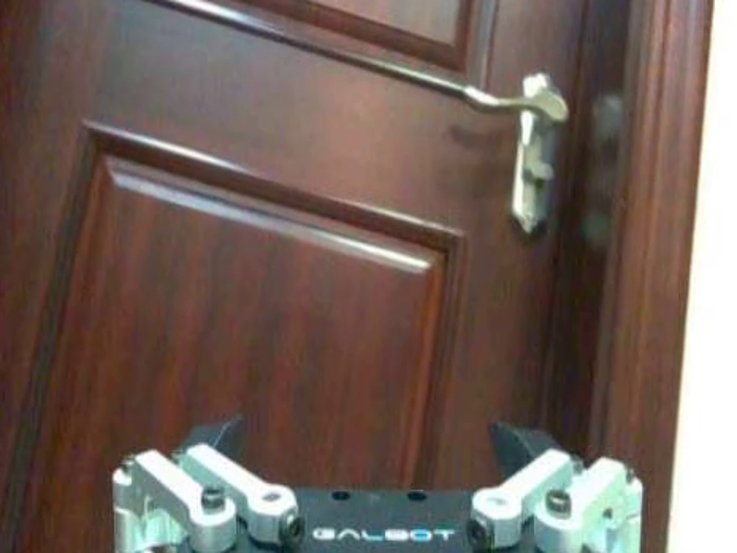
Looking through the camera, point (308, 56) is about 0.600 m away.
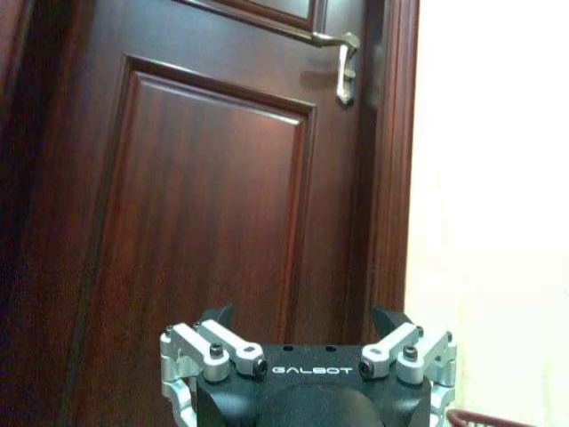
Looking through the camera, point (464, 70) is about 0.680 m away.
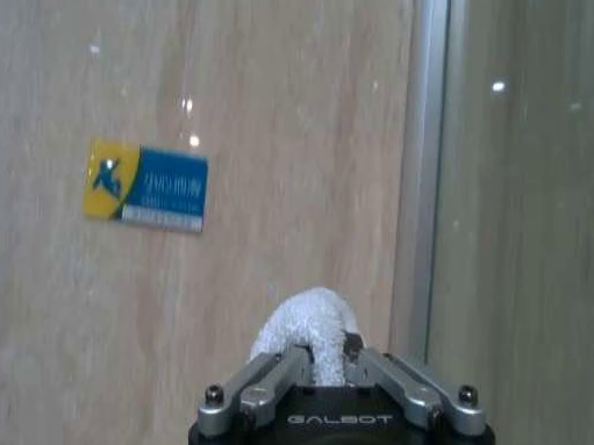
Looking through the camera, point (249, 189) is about 0.418 m away.
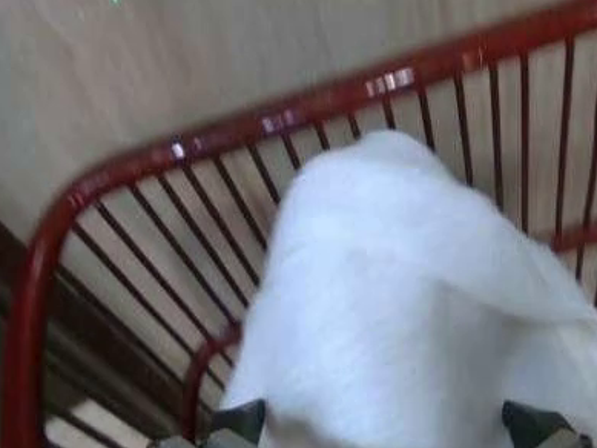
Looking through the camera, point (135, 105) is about 0.343 m away.
